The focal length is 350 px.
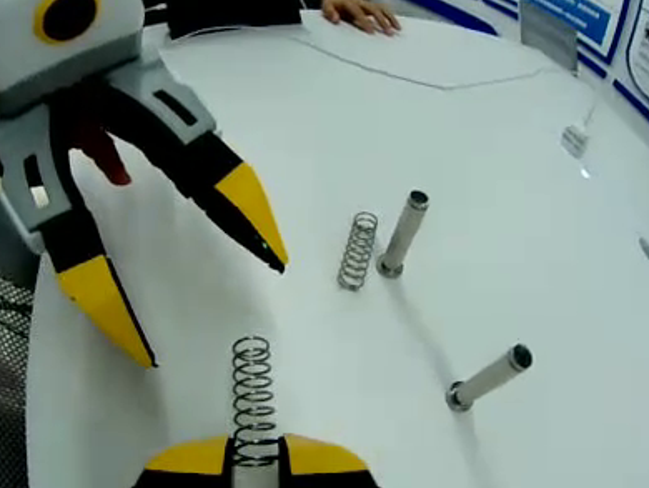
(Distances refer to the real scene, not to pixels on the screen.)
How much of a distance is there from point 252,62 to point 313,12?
1.101ft

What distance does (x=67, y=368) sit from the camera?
0.14 m

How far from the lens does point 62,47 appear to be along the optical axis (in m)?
0.09

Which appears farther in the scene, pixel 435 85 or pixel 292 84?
pixel 435 85

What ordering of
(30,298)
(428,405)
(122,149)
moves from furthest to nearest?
(122,149), (30,298), (428,405)

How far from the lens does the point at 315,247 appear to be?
8.53 inches

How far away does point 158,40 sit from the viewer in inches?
18.11

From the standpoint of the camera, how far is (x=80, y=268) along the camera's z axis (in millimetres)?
104

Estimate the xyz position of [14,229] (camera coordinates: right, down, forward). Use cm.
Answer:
(-20.7, -1.5, 17.0)

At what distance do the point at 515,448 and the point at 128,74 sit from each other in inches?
10.91

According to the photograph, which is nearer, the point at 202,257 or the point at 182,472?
the point at 182,472

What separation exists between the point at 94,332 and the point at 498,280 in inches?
10.10

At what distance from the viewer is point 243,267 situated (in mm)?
200

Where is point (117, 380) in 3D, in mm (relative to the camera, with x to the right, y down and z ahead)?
(-103, 69, 145)

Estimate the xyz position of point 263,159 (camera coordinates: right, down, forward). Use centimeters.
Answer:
(-4.6, -6.7, 26.7)

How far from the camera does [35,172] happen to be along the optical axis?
0.10 meters

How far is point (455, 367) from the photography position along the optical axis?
17.8 centimetres

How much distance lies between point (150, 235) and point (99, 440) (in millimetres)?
131

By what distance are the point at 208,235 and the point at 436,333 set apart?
0.15 m

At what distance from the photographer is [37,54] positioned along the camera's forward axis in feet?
0.28

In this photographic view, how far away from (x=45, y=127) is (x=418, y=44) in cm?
61.1

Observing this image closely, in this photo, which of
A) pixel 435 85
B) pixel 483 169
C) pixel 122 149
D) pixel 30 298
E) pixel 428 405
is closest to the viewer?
pixel 428 405

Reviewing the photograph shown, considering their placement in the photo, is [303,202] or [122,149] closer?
[303,202]
